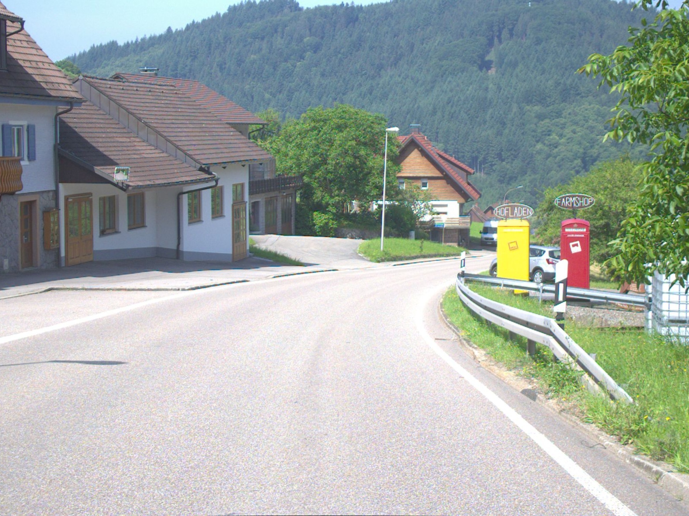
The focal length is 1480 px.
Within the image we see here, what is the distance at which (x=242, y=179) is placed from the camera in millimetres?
72373

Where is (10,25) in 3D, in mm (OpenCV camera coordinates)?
(-10743, -7452, 47308)

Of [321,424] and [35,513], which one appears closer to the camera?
[35,513]

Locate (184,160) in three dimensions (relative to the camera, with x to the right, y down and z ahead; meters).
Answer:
(-6.70, -4.07, 61.47)

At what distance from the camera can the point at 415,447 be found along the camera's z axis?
10786 millimetres

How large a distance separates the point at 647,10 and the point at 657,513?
7739mm

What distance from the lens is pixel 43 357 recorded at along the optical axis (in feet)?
57.7

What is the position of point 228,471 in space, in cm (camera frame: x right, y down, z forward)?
(-75, 137, 957)

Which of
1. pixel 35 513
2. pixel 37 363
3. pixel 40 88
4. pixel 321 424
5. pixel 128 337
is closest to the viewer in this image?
pixel 35 513

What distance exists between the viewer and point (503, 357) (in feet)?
62.6

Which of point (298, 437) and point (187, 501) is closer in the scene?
point (187, 501)

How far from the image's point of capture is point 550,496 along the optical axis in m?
8.85

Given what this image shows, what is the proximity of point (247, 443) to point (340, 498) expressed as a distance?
2378 millimetres

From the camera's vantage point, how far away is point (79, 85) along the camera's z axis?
5230 centimetres

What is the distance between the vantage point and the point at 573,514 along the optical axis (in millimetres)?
8359

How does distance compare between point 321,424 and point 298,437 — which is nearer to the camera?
point 298,437

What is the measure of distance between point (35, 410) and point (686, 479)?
19.2ft

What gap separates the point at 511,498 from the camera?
8.77 metres

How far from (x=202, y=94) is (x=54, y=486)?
6890 centimetres

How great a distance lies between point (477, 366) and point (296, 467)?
8.76 m

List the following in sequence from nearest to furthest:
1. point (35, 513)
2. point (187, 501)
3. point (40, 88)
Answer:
1. point (35, 513)
2. point (187, 501)
3. point (40, 88)

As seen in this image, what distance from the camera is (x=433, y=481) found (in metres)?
9.24

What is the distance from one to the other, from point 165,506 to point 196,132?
58377mm
